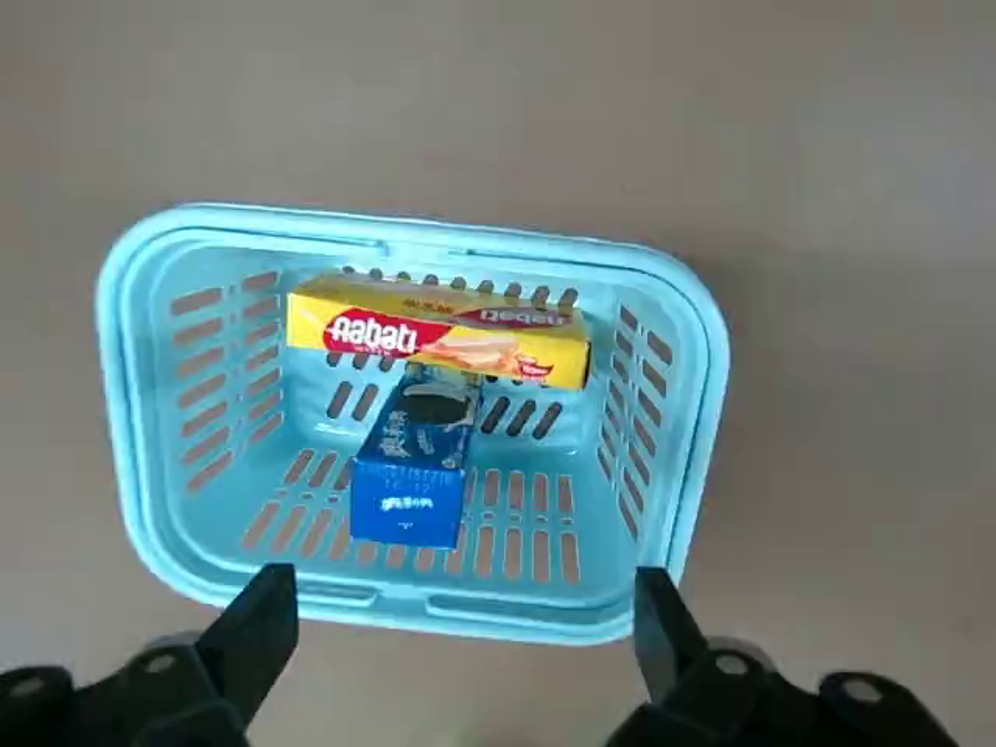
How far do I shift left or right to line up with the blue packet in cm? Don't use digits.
left: four centimetres
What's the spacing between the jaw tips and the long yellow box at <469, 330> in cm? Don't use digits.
twenty-five centimetres
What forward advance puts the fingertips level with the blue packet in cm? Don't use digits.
seventeen centimetres
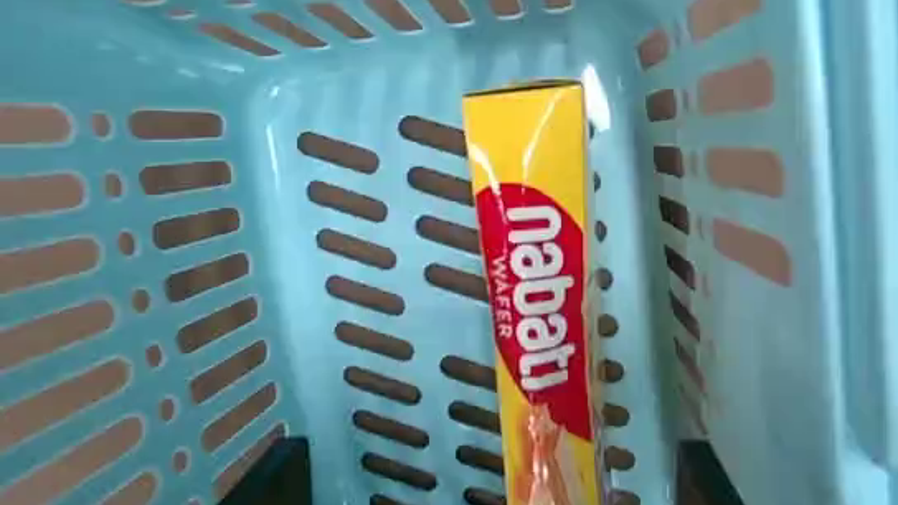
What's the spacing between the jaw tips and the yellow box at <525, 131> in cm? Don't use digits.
nine centimetres
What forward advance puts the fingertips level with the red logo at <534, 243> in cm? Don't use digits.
four centimetres
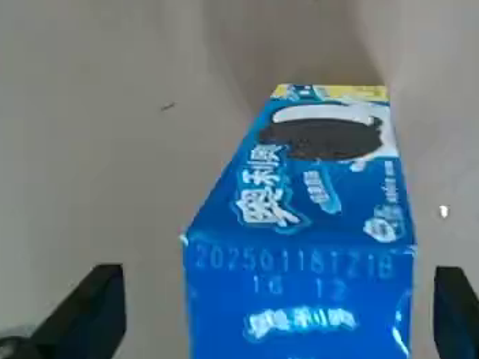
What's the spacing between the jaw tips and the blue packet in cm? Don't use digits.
four centimetres
